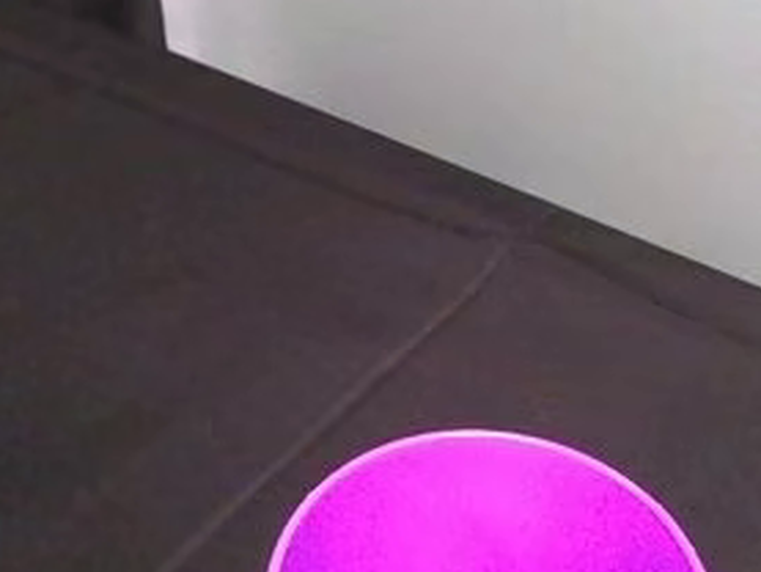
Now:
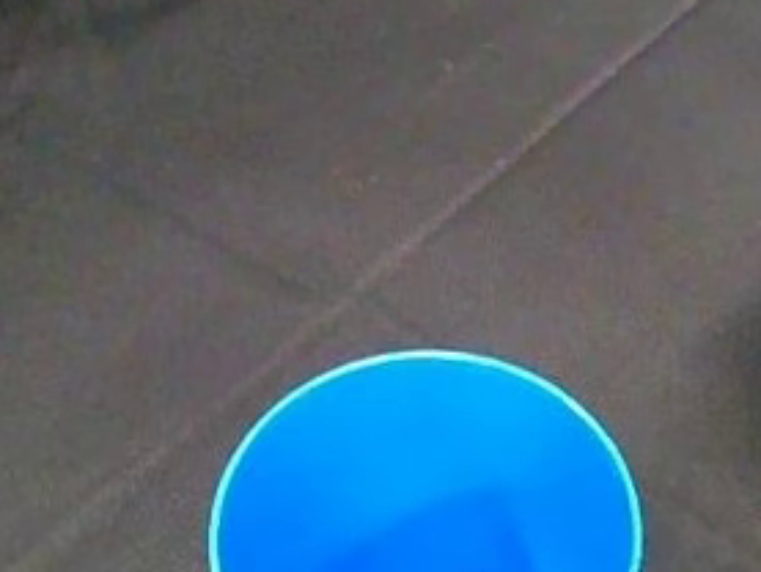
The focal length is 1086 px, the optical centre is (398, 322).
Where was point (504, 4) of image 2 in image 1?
[156, 409]
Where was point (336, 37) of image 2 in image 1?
out of view
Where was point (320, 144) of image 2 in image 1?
out of view
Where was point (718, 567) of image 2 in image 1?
out of view
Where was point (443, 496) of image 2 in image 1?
out of view
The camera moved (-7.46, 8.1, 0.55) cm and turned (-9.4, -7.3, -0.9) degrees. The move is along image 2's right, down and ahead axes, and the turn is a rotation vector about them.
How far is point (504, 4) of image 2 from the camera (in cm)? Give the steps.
Match in image 1: (156, 409)
Lens distortion: small
Without the rotation = (156, 409) rotated by (9.4, 7.3, 0.9) degrees = (298, 228)
Shift in y = 228 - 4 = 224 px
Pixels from centre = 228 - 322 = -94 px
Depth = (focal length · move down - pixels from centre · move ahead) / shift = (1086 · 8.1 - (-94) · 0.55) / 224 = (8796.6 - (-51.7)) / 224 = 8848.3 / 224 = 39.5 cm
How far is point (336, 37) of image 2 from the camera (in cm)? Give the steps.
Match in image 1: out of view, so can't triangulate
Depth ≈ 38.5 cm
